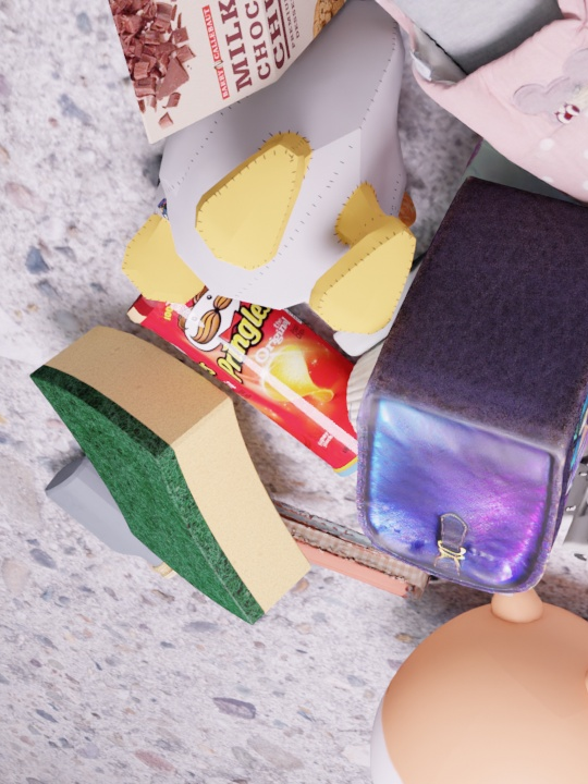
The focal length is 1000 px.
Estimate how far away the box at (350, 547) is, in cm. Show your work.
Opposite edges: (283, 523), (429, 579)
Physical size across the view ≈ 15.5 cm
Apparent size = √((429 − 283)² + (579 − 523)²) = 156 px
Distance from the camera = focal length × physical size ÷ apparent size = 1000 × 15.5 ÷ 156 = 99.4 cm
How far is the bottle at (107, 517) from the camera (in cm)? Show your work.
Opposite edges: (74, 457), (170, 577)
Physical size across the view ≈ 16.5 cm
Apparent size = √((170 − 74)² + (577 − 457)²) = 154 px
Distance from the camera = focal length × physical size ÷ apparent size = 1000 × 16.5 ÷ 154 = 107.1 cm
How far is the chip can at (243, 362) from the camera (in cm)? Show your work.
Opposite edges: (136, 300), (356, 462)
Physical size across the view ≈ 21.7 cm
Apparent size = √((356 − 136)² + (462 − 300)²) = 273 px
Distance from the camera = focal length × physical size ÷ apparent size = 1000 × 21.7 ÷ 273 = 79.5 cm
